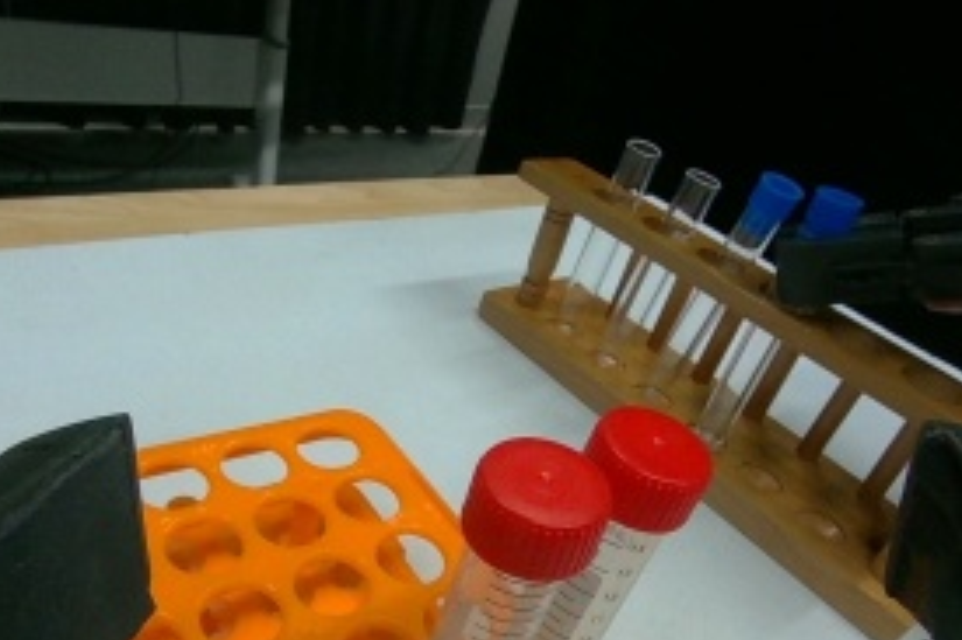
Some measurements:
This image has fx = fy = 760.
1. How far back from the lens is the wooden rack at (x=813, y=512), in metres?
Somewhere near 0.308 metres.
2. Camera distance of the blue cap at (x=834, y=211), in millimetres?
Its depth is about 263 millimetres.
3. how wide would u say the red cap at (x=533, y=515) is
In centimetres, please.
2.0 centimetres, roughly.
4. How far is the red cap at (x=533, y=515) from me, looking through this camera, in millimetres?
The depth is 106 millimetres.
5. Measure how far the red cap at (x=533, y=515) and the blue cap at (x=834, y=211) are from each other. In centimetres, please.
I get 21.7 centimetres.
